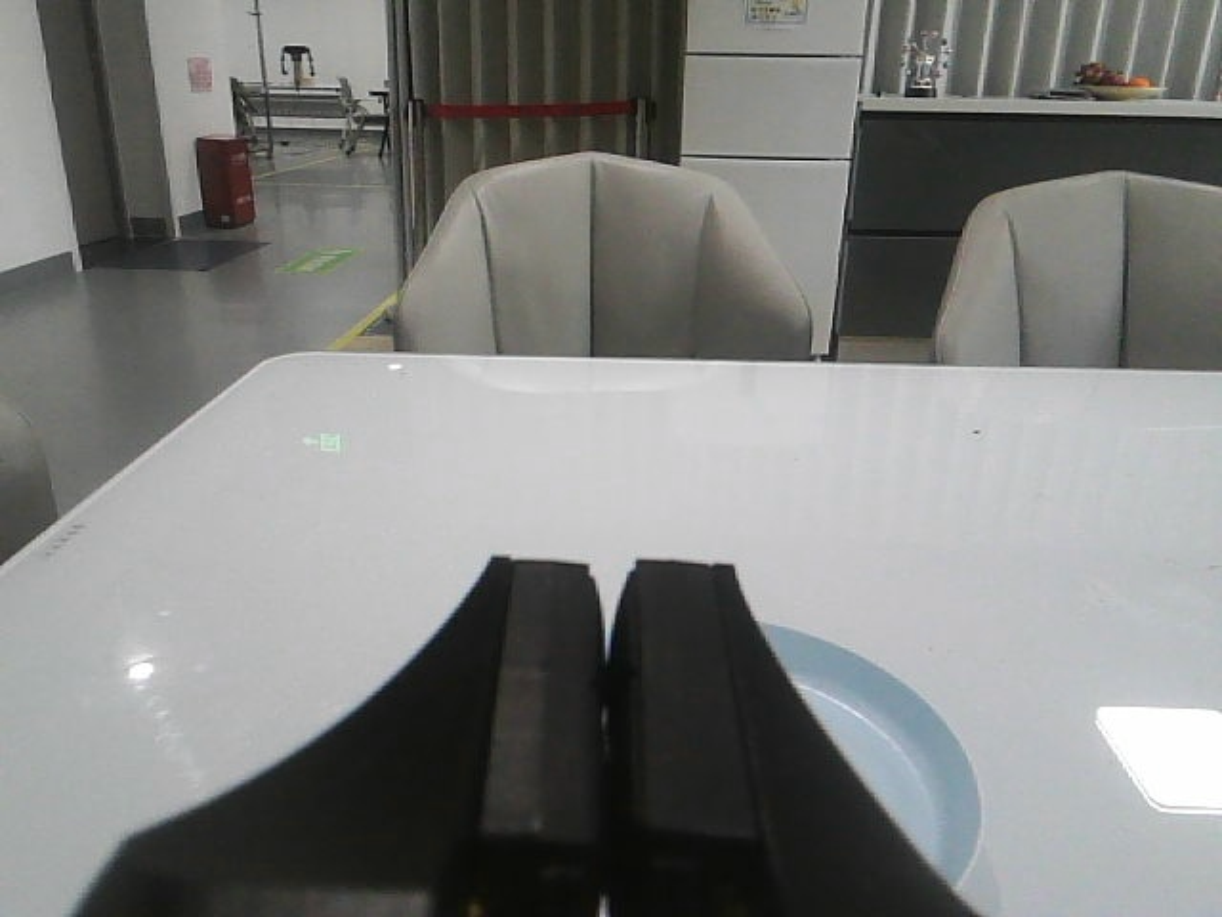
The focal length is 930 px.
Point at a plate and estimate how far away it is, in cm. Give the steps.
Position in the image: (898, 747)
Edge pixels: (819, 638), (976, 847)
Size in pixels = √((976 − 819)² + (847 − 638)²) = 261 px
True size ≈ 11.5 cm
Depth = focal length × true size / size in pixels = 930 × 11.5 / 261 = 41.0 cm
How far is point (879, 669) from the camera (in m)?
0.42
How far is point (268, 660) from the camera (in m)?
0.44
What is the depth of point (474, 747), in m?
0.08
